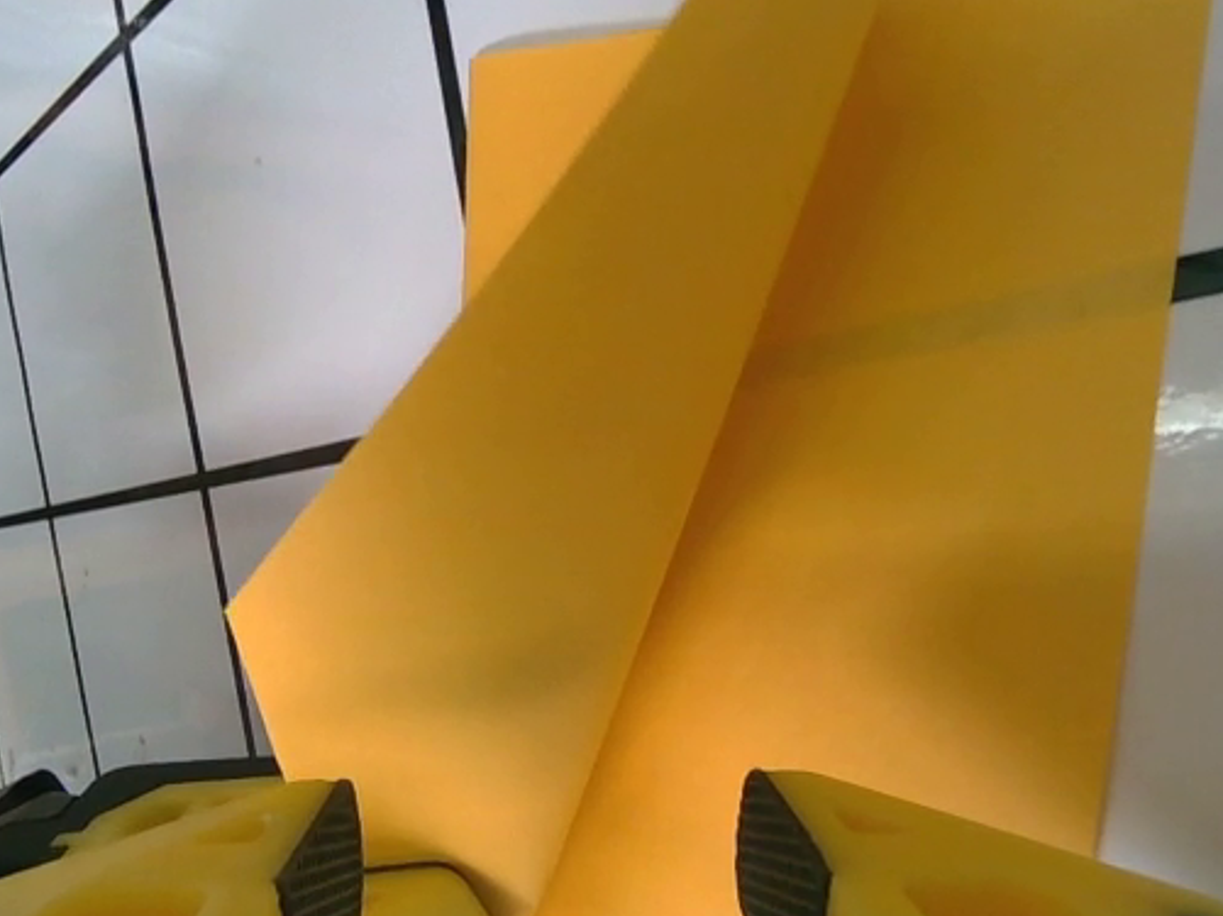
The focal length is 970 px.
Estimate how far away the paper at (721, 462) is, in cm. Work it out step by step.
Physical size ≈ 7.5 cm
Endpoints: (383, 418), (1138, 518)
Size in the image = √((1138 − 383)² + (518 − 418)²) = 762 px
Distance = focal length × physical size ÷ size in the image = 970 × 7.5 ÷ 762 = 9.5 cm
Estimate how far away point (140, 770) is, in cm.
16.2
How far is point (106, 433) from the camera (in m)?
0.249
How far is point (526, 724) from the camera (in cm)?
11.7
